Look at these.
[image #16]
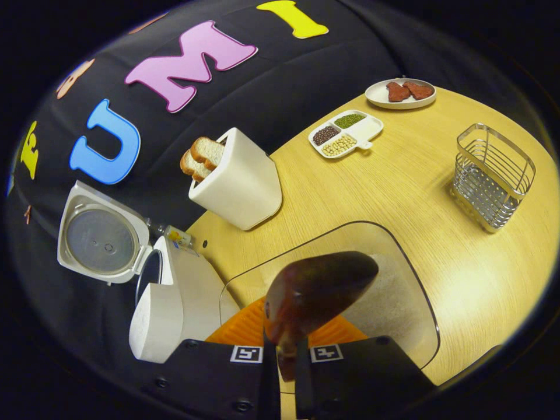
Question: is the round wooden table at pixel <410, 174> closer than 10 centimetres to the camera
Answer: Nope

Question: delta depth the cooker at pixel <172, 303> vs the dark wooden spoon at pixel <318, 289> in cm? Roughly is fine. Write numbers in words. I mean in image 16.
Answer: Ten centimetres

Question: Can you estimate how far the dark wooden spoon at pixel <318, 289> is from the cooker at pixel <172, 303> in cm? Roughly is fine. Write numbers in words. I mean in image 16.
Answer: Nineteen centimetres

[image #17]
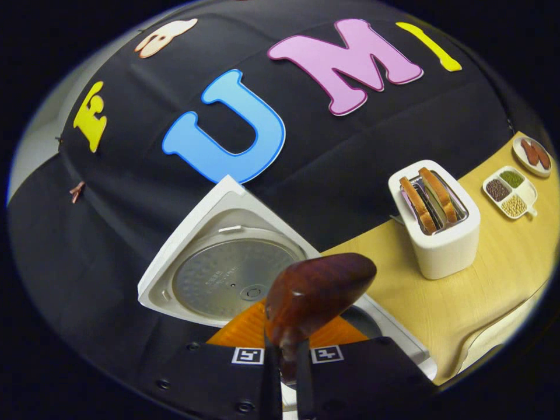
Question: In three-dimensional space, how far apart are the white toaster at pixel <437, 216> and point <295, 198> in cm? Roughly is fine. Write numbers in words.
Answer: Thirty-six centimetres

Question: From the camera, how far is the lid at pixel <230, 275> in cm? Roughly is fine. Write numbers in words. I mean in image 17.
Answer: Twenty-one centimetres

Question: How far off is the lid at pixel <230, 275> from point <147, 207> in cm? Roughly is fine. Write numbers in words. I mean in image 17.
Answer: Forty-six centimetres

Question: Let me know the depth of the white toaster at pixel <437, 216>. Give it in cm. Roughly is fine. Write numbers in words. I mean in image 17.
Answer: Twenty-one centimetres

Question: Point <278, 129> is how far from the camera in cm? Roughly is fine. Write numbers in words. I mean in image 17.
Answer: Forty-one centimetres

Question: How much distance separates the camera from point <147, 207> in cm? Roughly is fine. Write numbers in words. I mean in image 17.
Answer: Forty-eight centimetres

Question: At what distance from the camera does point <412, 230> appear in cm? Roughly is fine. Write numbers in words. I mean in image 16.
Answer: Nineteen centimetres

